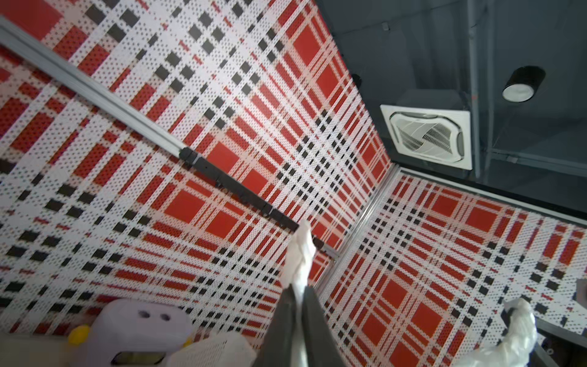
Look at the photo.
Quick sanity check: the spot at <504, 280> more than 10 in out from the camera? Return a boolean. true
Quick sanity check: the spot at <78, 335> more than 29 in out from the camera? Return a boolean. false
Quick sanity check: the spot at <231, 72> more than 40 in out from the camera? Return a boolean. false
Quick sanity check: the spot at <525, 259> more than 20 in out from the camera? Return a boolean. true
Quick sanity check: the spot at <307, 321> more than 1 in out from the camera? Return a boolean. true
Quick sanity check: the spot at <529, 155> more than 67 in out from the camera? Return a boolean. true
